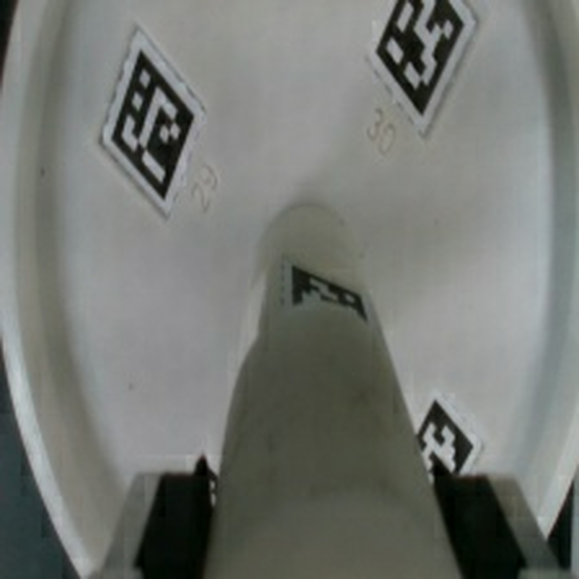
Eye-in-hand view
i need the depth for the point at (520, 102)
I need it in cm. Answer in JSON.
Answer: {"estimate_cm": 13.5}
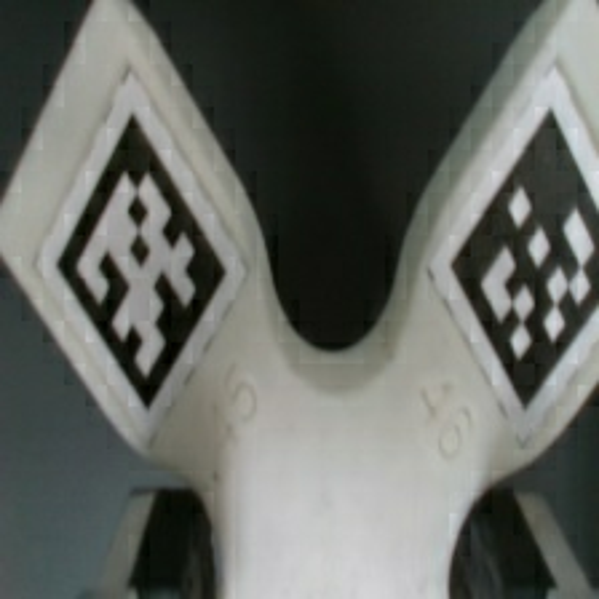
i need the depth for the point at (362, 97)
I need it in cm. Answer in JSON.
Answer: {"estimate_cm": 11.4}
